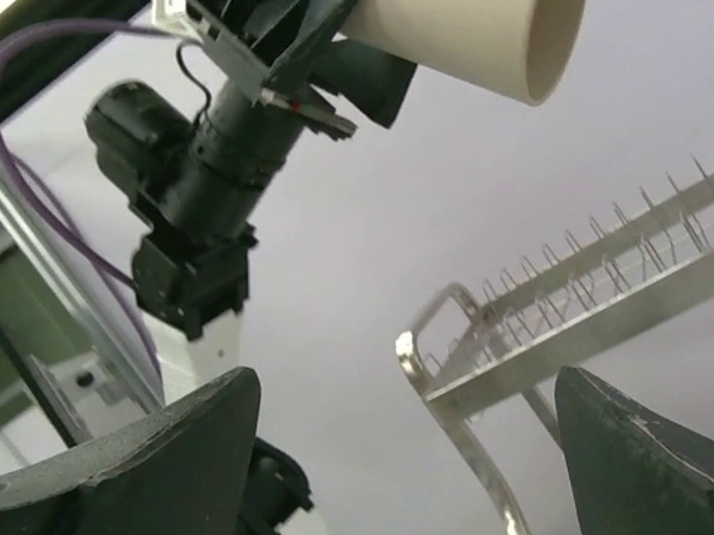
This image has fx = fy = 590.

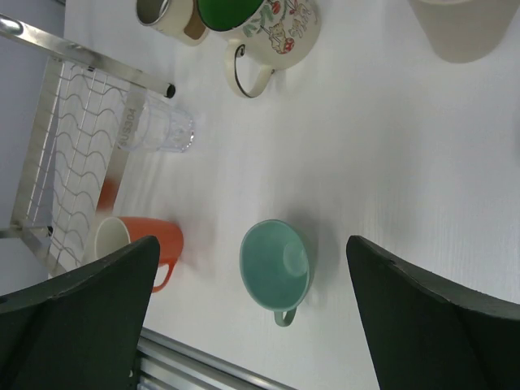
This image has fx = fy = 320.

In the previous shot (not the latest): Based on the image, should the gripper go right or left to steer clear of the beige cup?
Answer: left
